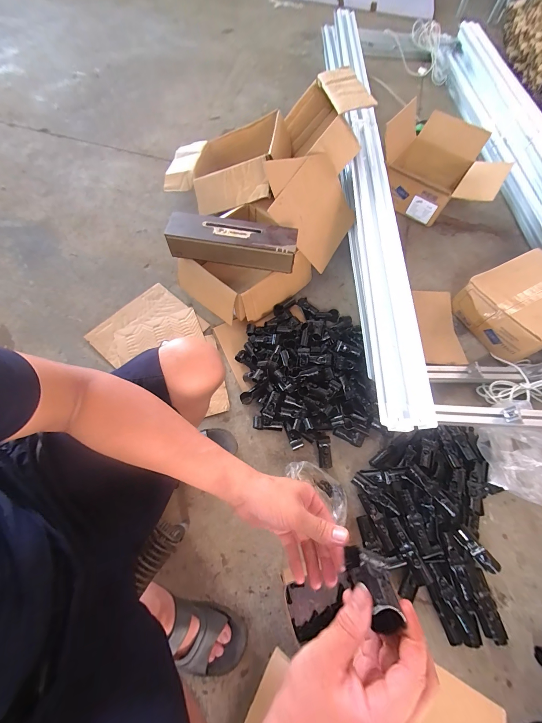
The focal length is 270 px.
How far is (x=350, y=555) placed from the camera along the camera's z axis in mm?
317

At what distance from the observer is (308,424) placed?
0.720 metres

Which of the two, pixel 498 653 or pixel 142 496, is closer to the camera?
pixel 142 496

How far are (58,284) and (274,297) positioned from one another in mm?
854

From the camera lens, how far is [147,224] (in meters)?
1.118

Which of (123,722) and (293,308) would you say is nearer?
(123,722)

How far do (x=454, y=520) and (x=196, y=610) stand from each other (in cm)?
61.2

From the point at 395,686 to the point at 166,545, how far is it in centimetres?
40.1

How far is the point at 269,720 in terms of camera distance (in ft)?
0.760

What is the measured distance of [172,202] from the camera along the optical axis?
3.915ft

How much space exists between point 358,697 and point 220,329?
837 millimetres

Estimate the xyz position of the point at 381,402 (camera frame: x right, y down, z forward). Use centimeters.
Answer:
(25.5, 9.4, 63.5)

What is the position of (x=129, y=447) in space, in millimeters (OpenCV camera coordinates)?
(-175, 106, 339)

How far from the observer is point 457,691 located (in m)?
0.475

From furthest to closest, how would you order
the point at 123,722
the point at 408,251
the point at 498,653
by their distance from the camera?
1. the point at 408,251
2. the point at 498,653
3. the point at 123,722

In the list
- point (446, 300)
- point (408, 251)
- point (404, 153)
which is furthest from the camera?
point (404, 153)

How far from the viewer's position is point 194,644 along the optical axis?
0.551 metres

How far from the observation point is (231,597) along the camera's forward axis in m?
0.617

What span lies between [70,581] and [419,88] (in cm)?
290.7

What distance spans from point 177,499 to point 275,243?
29.32 inches

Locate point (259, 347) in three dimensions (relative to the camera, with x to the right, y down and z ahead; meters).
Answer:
(-0.036, -0.045, 0.853)

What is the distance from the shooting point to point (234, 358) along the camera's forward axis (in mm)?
869

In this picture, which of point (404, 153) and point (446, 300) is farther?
point (404, 153)
